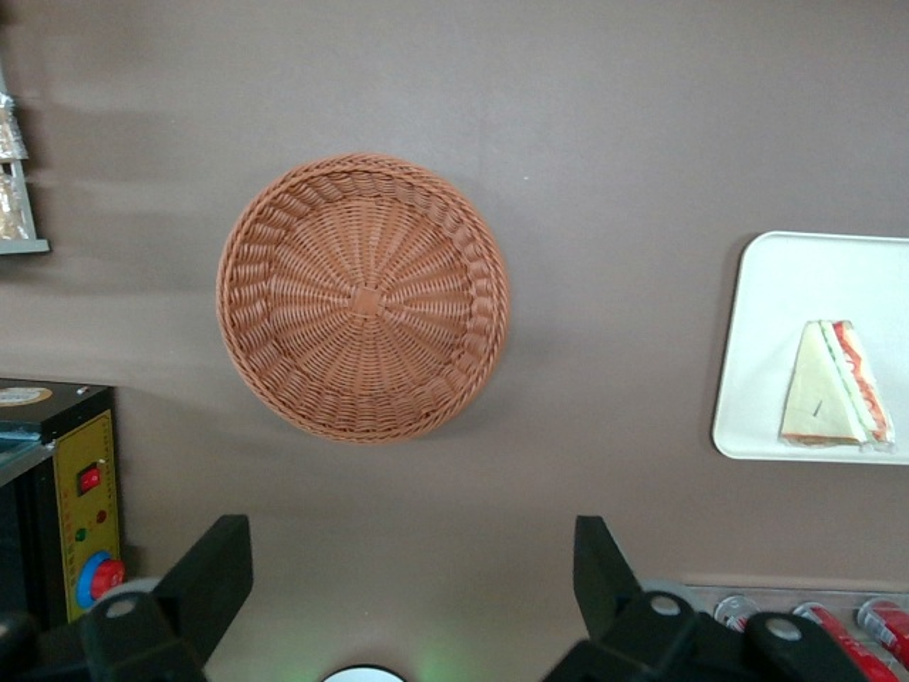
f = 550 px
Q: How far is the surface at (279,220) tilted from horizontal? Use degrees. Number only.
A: 55
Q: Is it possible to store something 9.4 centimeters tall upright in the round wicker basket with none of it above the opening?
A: No
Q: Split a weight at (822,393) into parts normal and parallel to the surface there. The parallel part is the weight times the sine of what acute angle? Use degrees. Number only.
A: 86
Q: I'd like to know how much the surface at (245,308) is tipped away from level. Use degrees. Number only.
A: 56
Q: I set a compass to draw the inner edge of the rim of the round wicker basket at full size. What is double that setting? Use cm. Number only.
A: 27.5
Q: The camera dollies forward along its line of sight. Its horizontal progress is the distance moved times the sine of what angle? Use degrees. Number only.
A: 13
